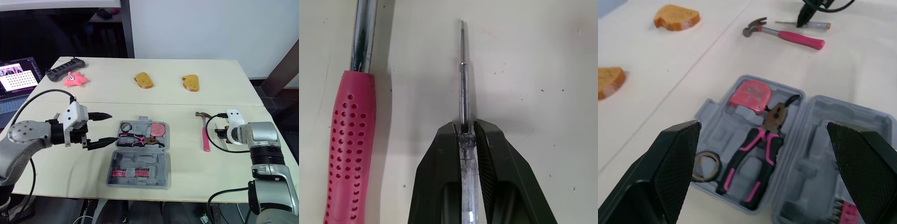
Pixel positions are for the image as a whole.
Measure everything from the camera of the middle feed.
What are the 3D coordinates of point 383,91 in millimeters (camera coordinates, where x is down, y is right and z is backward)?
(-10, -35, -97)

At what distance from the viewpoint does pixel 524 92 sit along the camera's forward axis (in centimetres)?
9.7

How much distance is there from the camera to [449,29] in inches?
3.72

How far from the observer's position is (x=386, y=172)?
0.10 m

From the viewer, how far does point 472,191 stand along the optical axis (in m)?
0.10

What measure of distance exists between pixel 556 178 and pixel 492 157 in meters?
0.06

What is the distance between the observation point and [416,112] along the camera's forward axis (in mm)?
98

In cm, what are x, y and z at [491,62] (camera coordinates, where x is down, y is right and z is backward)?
(-2.6, 2.2, -9.6)

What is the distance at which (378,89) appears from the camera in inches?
3.86

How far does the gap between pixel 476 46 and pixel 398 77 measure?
0.04 meters

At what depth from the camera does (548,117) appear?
0.10 m

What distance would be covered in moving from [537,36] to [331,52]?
10.7 cm

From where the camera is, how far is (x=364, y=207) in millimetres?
101

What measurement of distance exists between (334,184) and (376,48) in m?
0.07

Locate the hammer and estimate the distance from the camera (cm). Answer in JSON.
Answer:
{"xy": [348, 150], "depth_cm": 9.2}

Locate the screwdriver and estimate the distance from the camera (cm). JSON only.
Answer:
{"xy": [461, 83], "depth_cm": 9.7}
